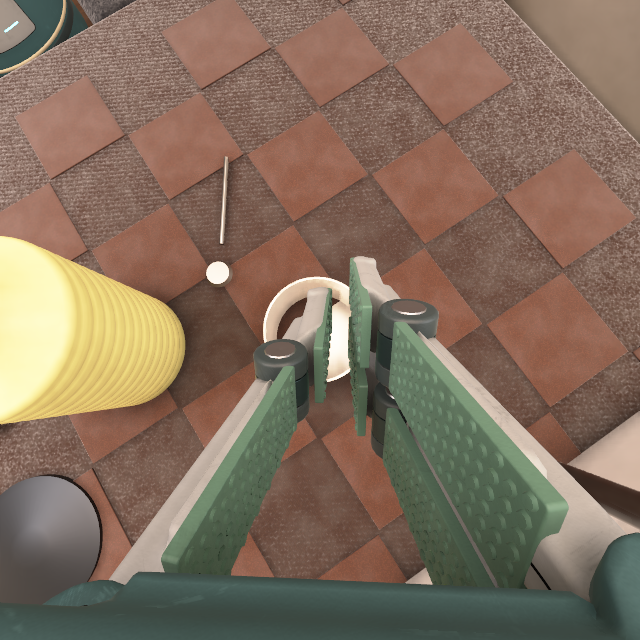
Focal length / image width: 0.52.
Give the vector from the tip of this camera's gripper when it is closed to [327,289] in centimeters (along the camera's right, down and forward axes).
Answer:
(-0.7, -1.9, 0.9)

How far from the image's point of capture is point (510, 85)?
23.14 inches

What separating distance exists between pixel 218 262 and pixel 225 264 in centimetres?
1.2

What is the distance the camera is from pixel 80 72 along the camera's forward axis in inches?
24.50

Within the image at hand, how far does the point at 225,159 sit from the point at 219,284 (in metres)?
0.213

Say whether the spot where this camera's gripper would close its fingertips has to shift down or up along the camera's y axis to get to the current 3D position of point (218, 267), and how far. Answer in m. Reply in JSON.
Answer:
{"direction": "up", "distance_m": 0.085}

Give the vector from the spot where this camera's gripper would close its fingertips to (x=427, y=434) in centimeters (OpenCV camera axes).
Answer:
(1.7, 2.7, -8.6)

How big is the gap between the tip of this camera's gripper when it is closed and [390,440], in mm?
69

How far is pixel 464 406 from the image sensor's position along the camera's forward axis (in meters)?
0.071

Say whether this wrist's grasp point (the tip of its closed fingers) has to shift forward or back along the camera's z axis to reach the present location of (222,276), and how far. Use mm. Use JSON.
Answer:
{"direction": "forward", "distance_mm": 361}

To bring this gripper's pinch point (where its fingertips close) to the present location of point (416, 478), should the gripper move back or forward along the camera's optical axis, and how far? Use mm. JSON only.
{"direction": "back", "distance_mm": 77}

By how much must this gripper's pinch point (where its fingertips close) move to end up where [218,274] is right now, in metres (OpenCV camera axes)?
(-0.169, -0.074, 0.362)

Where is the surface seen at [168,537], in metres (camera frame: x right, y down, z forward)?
(-0.029, 0.042, 0.066)

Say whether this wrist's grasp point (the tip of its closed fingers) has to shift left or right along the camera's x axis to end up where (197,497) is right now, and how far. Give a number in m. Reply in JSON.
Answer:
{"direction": "left", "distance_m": 0.036}

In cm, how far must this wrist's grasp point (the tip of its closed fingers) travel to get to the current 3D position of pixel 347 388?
35.5

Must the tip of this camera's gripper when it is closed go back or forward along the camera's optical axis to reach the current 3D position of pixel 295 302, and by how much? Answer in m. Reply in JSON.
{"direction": "forward", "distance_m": 0.358}

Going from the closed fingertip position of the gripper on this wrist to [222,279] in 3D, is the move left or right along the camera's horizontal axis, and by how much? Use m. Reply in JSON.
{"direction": "left", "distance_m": 0.162}

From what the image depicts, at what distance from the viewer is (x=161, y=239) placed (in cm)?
56.0

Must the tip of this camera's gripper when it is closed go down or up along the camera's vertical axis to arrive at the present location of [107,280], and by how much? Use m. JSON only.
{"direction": "up", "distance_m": 0.048}

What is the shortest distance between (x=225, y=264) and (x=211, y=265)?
0.022 m
